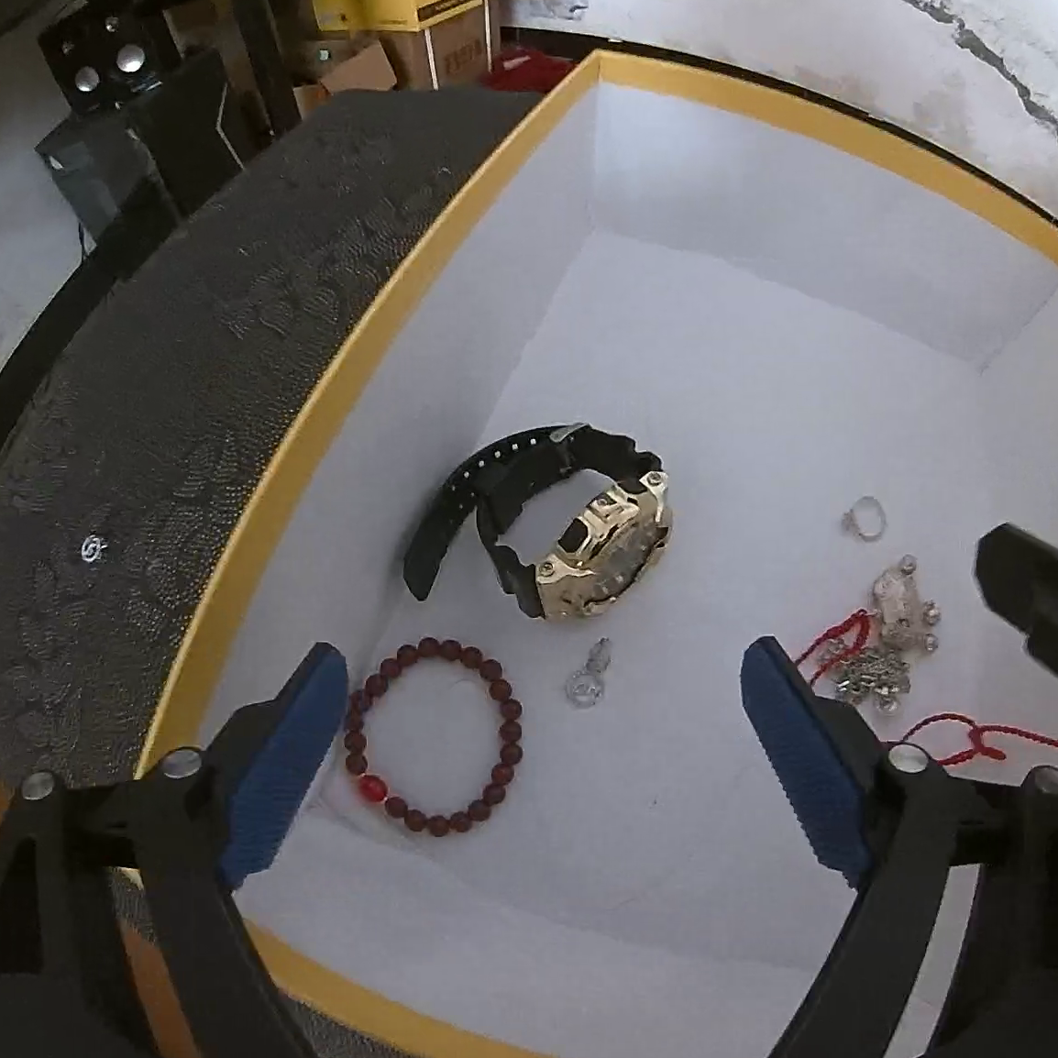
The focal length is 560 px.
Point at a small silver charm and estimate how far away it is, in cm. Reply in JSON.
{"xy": [590, 679], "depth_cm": 18.5}
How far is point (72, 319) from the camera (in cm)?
84.3
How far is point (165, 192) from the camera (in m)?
0.649
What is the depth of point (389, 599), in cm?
18.6
